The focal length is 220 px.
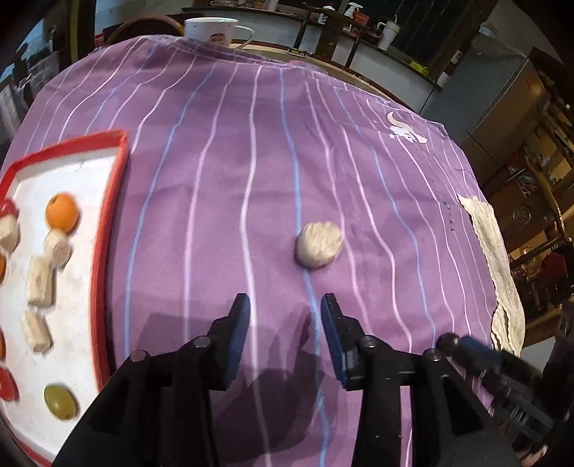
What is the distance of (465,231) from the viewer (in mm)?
275

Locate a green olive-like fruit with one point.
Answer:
[60, 401]

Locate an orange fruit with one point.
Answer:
(62,212)

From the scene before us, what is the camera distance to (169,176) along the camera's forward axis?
0.166 m

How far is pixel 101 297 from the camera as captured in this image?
3.94 inches

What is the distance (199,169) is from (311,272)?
12.9cm

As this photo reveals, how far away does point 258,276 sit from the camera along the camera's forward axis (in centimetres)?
15.3

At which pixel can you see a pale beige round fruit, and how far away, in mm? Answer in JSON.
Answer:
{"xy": [318, 244], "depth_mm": 150}

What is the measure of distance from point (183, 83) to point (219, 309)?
1.081ft

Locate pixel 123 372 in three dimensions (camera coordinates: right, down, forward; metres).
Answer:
(-0.058, 0.047, 0.053)

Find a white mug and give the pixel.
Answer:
[211,31]

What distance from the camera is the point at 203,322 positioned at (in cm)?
12.7

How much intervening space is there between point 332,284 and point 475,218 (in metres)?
0.367

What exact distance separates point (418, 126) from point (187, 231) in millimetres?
523

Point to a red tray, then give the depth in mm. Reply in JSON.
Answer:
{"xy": [108, 230], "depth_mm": 119}

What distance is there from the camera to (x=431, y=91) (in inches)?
45.26

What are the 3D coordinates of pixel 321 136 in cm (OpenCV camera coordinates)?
(4.4, -12.9, 24.7)

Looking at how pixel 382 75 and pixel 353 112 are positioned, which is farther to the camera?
pixel 382 75

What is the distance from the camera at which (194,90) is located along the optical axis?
0.241 meters

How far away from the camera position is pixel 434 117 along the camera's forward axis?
1.203m

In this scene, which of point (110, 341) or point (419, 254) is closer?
point (110, 341)

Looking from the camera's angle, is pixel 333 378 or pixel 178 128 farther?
pixel 178 128
